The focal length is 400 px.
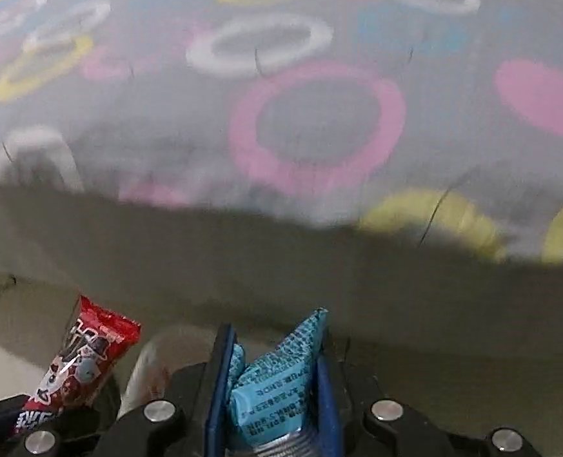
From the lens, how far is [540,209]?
19.4 cm

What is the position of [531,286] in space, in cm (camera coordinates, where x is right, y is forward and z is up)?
(15.6, 21.1, -3.5)

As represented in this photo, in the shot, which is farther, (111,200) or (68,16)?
(68,16)

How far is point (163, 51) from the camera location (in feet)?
0.94

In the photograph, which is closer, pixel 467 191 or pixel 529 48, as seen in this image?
pixel 467 191

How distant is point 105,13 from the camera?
1.203 ft

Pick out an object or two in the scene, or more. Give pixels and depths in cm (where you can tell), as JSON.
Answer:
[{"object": "red wrapper", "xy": [80, 361], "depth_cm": 14.8}, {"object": "crumpled blue wrapper", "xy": [275, 380], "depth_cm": 9.6}, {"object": "grey ring-patterned cover", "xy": [307, 84]}]

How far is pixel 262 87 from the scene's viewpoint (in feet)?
0.80

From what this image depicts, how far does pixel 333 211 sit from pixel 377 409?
136mm

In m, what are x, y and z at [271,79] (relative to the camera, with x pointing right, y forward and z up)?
(-0.006, 0.248, 0.098)

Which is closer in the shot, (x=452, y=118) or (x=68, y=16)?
(x=452, y=118)

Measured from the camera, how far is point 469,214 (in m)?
0.20

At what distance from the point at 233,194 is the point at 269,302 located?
13.7 centimetres

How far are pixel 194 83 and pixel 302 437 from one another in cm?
23.1

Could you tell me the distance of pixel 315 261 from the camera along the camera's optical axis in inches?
9.50

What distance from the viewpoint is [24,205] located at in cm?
27.9

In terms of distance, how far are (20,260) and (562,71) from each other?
59.4 centimetres

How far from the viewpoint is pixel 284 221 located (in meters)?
0.21
